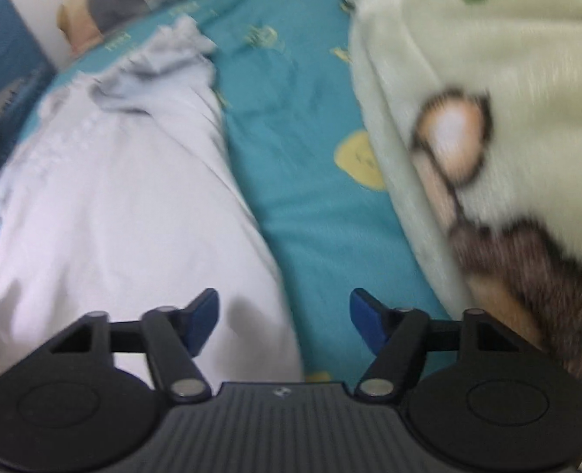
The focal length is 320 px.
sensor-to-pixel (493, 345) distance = 7.4 centimeters.
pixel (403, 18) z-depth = 15.2 centimeters.
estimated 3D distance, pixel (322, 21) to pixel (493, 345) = 51.0 centimeters.
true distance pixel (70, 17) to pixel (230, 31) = 71.9 centimeters.
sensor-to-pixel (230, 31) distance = 47.0 centimeters.
